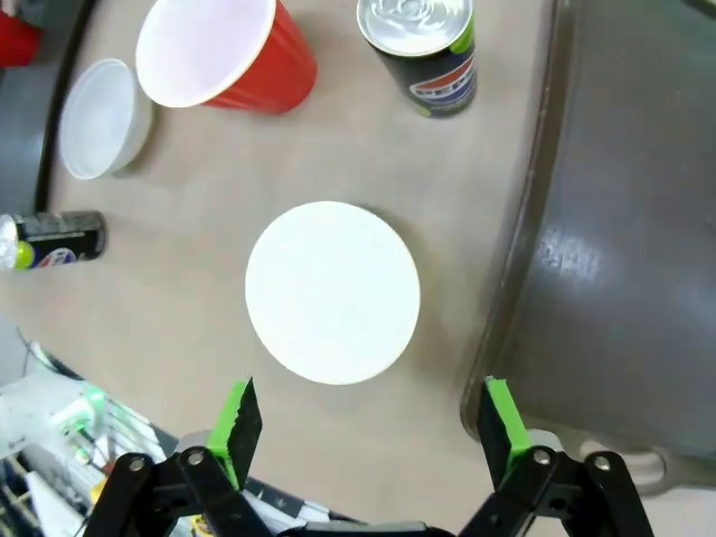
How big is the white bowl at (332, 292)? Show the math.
Real size ~ 11.3 cm
Opposite edges: (332, 201), (332, 384)
Size in pixels = 384 - 201 = 183 px
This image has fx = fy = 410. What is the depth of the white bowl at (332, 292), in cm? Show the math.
Depth = focal length * real size / size in pixels = 410 * 11.3 / 183 = 25.3 cm
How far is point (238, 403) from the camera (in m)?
0.12
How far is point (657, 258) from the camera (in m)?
0.23
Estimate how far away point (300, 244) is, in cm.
24.4
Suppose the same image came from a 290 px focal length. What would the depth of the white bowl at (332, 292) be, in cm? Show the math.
Depth = focal length * real size / size in pixels = 290 * 11.3 / 183 = 17.9 cm
